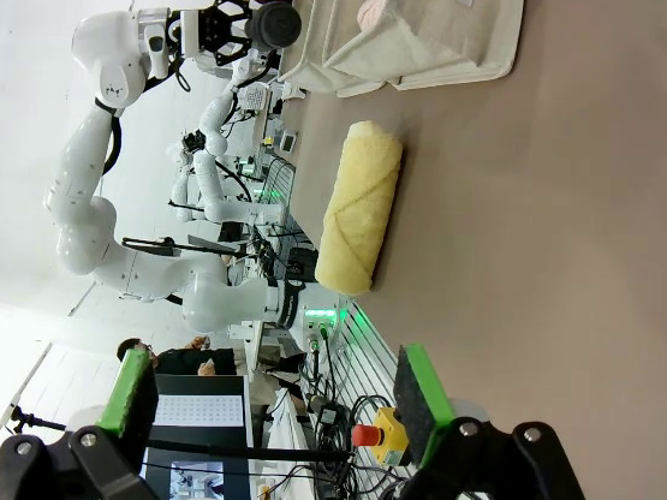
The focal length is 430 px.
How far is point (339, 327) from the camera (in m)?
1.079
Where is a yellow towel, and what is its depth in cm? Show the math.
Pixel: (361, 204)
Edges: (338, 292), (379, 126)
Apparent size = √((379 - 338)² + (292 - 126)²) = 171 px
True size ≈ 22.7 cm
Distance from the camera = focal length × true size / apparent size = 430 × 22.7 / 171 = 57.1 cm
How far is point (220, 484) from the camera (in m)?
1.132
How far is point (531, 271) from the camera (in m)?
0.293
